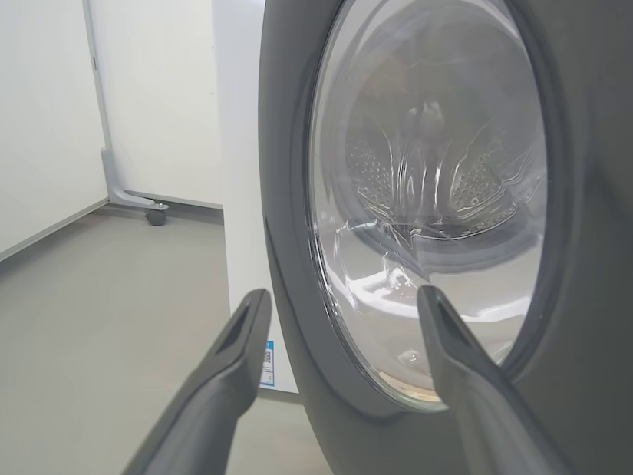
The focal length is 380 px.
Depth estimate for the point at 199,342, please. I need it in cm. 76.4 cm
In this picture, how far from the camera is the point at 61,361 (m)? 0.710 m
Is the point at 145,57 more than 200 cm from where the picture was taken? no
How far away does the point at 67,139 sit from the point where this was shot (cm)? 102.0 cm
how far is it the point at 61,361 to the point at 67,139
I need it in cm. 61.1 cm
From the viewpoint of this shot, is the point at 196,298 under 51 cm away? no
